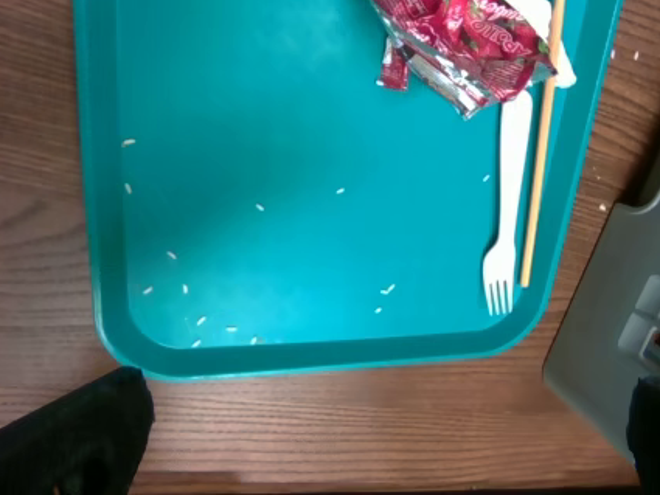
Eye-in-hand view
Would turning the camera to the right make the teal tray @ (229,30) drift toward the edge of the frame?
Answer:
yes
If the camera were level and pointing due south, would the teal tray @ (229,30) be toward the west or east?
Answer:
east
